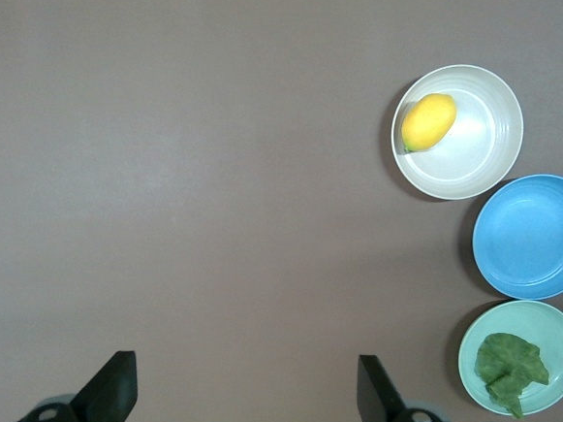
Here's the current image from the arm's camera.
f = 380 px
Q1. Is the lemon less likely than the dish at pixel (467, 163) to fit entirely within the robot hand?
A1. no

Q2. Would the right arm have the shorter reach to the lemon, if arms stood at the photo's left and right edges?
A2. yes

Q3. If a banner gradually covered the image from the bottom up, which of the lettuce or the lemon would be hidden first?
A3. the lettuce

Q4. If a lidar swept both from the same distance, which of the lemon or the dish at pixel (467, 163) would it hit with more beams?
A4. the dish

